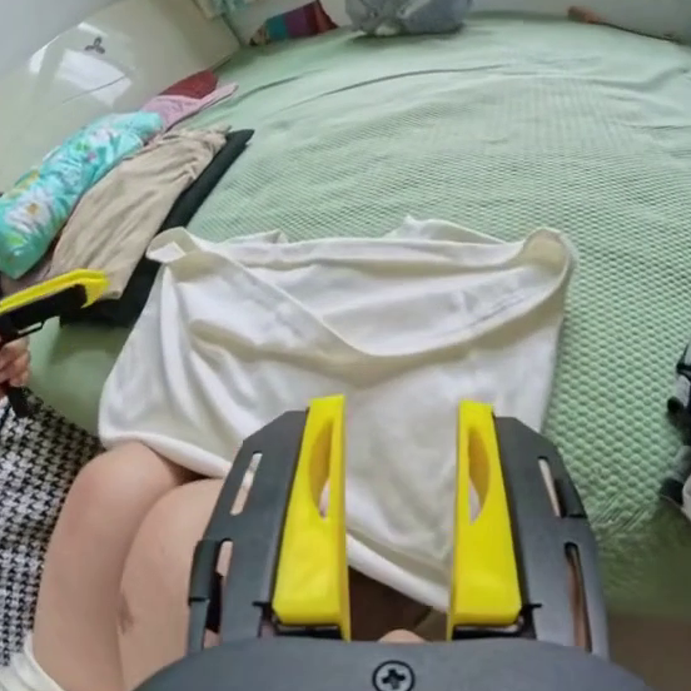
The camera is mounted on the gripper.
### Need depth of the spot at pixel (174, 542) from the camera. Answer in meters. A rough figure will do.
approx. 0.20 m

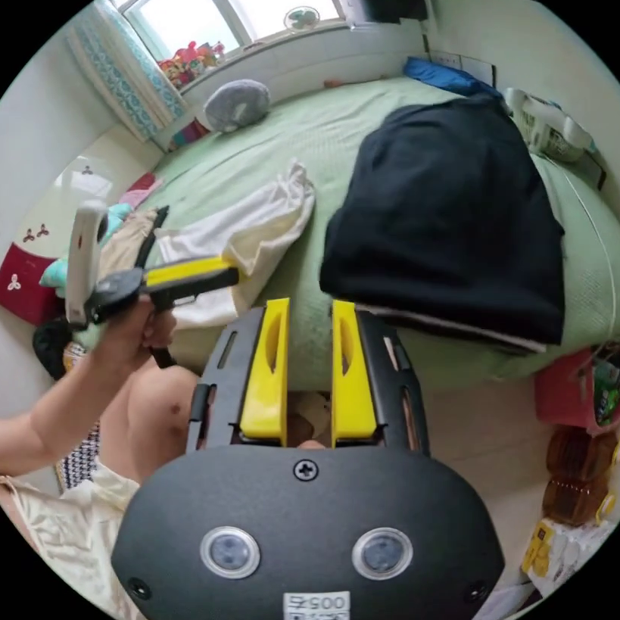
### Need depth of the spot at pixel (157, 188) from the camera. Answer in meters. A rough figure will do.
approx. 0.91 m

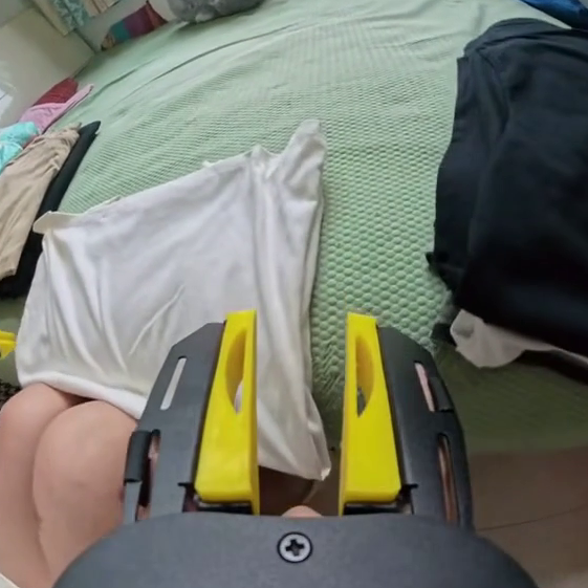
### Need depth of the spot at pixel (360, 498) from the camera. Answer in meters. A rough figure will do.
approx. 0.06 m

